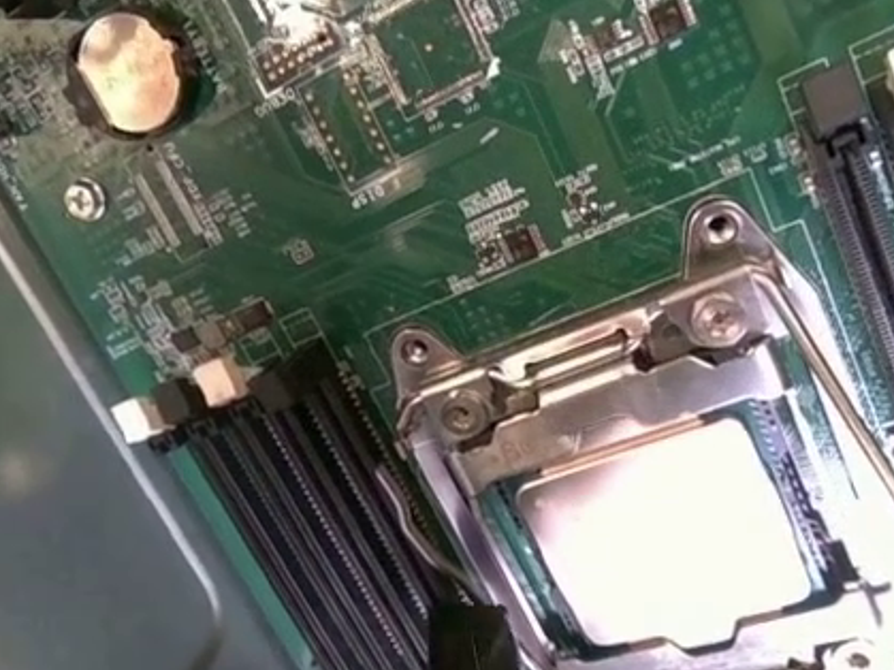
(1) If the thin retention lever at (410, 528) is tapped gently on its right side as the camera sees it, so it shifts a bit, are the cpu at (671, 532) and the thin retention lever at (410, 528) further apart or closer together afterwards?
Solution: further apart
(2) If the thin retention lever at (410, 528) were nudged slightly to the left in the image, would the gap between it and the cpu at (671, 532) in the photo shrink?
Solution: no
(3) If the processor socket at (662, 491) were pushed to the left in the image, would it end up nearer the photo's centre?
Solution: yes
